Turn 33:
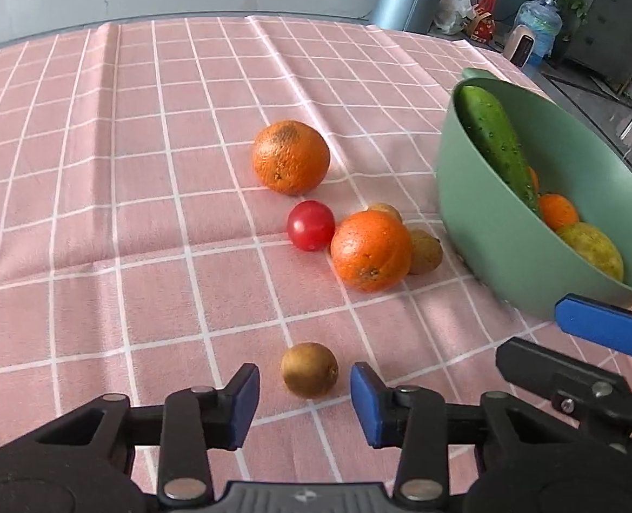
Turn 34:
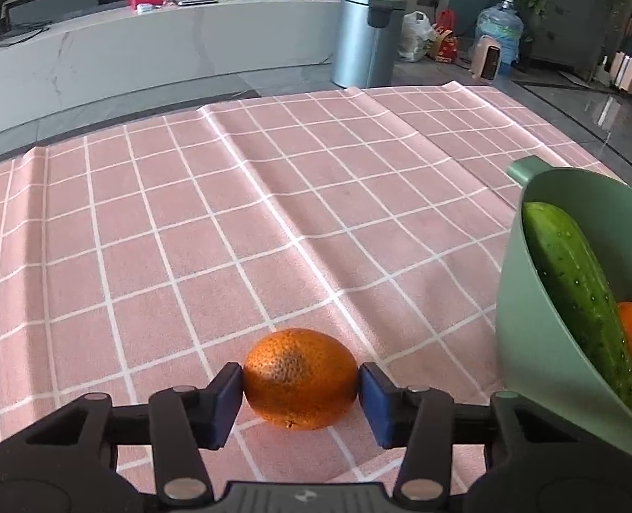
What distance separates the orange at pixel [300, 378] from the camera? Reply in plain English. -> The estimated depth of the orange at pixel [300, 378] from the camera is 0.136m.
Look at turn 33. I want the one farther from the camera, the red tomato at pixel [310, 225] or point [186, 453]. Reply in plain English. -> Between the red tomato at pixel [310, 225] and point [186, 453], the object deeper in the scene is the red tomato at pixel [310, 225].
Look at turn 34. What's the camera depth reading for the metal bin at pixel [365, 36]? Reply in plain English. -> In camera coordinates, the metal bin at pixel [365, 36] has a depth of 1.297m.
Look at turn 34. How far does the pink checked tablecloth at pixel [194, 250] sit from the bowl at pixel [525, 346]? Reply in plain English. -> Taking depth into account, the bowl at pixel [525, 346] and the pink checked tablecloth at pixel [194, 250] are 0.188m apart.
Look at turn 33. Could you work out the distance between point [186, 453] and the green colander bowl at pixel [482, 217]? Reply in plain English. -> Straight-line distance, point [186, 453] to the green colander bowl at pixel [482, 217]: 0.185m.
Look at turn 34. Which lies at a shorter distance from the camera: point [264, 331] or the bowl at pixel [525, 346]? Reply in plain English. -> Out of point [264, 331] and the bowl at pixel [525, 346], closest to the camera is the bowl at pixel [525, 346].
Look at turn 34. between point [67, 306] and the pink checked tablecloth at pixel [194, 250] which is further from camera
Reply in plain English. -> Given point [67, 306] and the pink checked tablecloth at pixel [194, 250], the farther one from the lens is the pink checked tablecloth at pixel [194, 250].
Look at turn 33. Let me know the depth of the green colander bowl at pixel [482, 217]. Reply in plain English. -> From the lens, the green colander bowl at pixel [482, 217] is about 0.202m away.
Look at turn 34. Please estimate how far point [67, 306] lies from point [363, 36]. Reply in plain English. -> The distance of point [67, 306] from point [363, 36] is about 1.411m.
